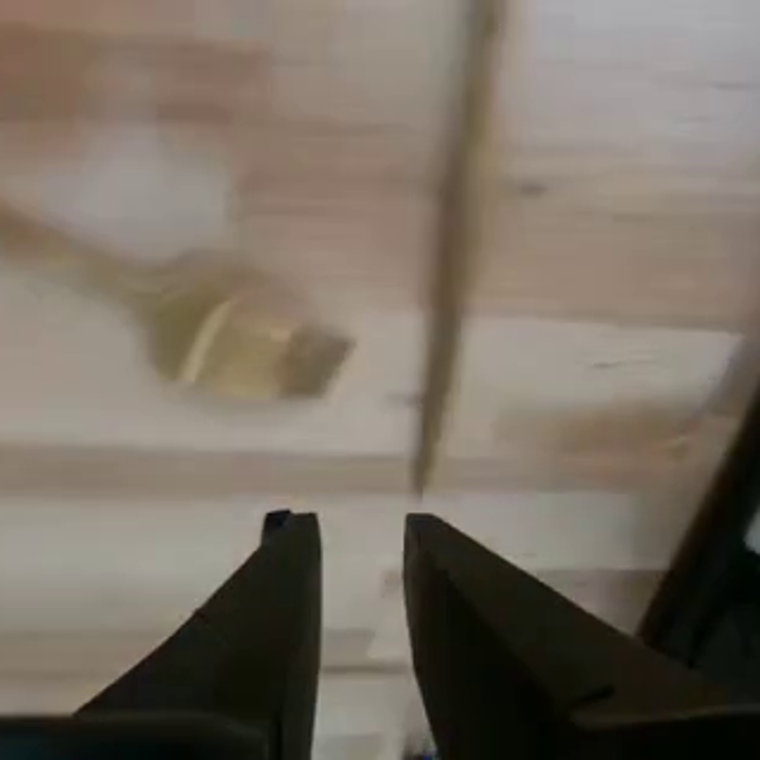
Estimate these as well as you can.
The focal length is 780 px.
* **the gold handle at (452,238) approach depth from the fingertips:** 9.0 centimeters
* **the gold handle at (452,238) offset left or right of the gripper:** 2.4 centimeters right
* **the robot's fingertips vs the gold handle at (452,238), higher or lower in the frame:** lower
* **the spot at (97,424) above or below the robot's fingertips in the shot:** above
